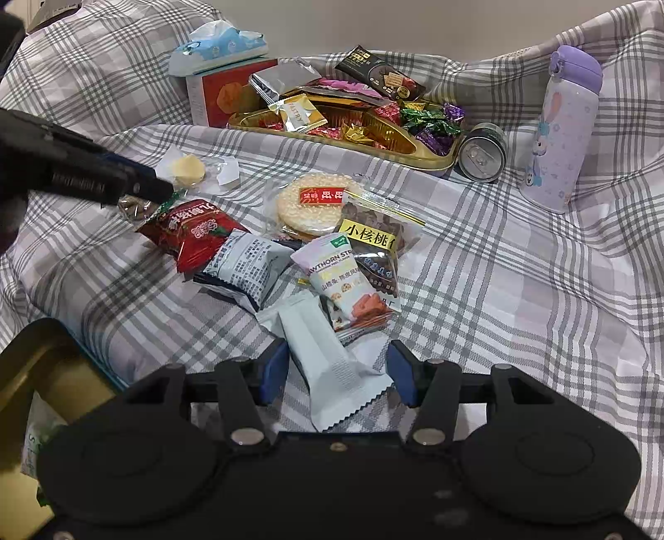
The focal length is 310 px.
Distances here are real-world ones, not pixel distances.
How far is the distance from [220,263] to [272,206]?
9.8cm

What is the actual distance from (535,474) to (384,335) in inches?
5.48

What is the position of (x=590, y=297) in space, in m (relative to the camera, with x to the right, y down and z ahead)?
(0.210, 0.020, 0.199)

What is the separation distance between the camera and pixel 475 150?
1.014ft

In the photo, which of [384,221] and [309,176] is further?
[309,176]

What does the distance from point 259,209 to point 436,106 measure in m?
0.299

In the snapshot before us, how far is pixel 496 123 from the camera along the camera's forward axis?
0.367 meters

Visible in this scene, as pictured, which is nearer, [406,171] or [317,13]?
[406,171]

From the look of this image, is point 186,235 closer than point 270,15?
Yes

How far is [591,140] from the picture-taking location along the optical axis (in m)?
0.257

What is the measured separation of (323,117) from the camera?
1.119 feet

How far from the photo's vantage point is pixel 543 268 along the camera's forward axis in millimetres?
221

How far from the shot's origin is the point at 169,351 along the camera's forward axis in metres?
0.159

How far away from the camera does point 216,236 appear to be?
8.00 inches

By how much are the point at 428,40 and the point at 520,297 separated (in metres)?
0.410

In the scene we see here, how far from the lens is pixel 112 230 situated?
24.1cm

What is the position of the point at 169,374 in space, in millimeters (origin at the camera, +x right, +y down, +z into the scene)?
(-51, 30, 78)
